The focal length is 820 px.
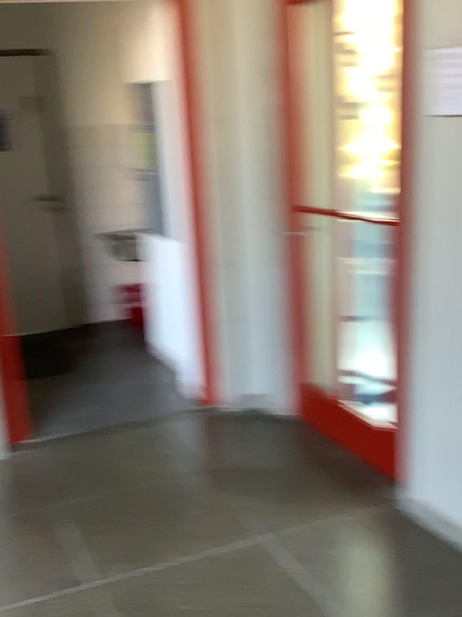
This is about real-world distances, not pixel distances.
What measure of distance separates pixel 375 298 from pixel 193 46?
1.69 meters

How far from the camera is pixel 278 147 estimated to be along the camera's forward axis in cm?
380

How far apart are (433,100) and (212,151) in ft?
5.61

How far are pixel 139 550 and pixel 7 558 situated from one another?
494 millimetres

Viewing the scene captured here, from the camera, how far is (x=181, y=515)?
3275mm

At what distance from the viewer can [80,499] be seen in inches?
136

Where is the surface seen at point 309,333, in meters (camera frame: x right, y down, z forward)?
(0.36, 0.12, 3.82)

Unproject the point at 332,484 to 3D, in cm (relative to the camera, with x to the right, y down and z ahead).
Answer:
(43, 75, 344)

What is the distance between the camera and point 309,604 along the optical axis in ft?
8.59

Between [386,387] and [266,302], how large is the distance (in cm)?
114

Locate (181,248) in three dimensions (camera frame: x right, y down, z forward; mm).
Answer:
(-259, -315, 4345)

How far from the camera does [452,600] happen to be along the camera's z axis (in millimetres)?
2592

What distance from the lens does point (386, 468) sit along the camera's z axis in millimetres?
3209

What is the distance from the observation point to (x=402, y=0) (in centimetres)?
271

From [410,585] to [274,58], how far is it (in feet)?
7.54

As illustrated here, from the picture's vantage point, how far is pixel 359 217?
10.5ft

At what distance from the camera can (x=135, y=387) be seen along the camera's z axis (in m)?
4.85
